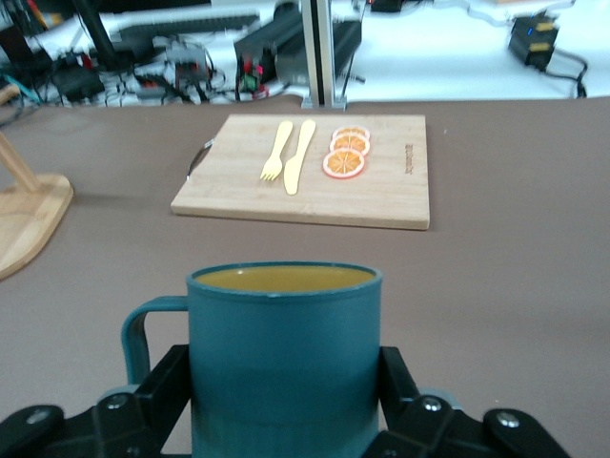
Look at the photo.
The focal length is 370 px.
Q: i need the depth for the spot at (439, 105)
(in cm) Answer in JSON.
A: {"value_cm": 62.9}
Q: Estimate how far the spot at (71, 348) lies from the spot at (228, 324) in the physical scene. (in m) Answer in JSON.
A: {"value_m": 0.344}
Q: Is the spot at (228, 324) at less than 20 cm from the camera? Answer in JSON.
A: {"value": true}
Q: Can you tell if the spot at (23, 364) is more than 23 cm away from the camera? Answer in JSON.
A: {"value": true}
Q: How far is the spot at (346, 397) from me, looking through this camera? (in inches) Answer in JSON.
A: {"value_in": 4.7}
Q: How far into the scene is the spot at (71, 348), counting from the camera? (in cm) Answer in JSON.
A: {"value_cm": 36.7}
